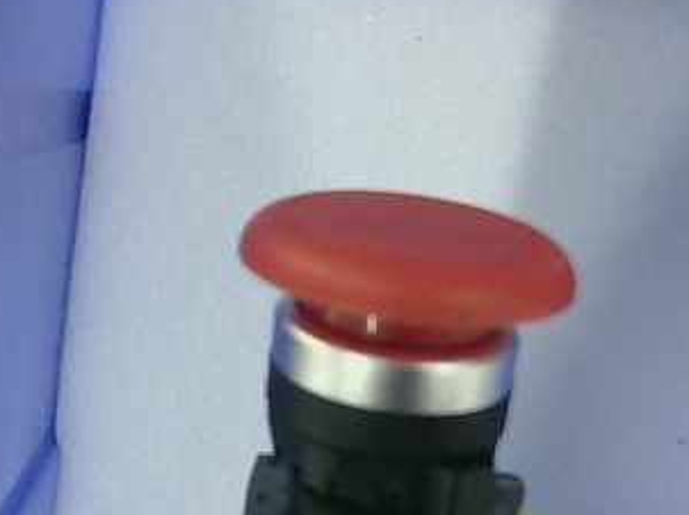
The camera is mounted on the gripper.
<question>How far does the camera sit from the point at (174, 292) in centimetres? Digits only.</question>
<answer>25.7</answer>
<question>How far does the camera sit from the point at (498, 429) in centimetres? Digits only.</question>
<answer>13.6</answer>
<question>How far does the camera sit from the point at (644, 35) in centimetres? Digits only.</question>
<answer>25.9</answer>
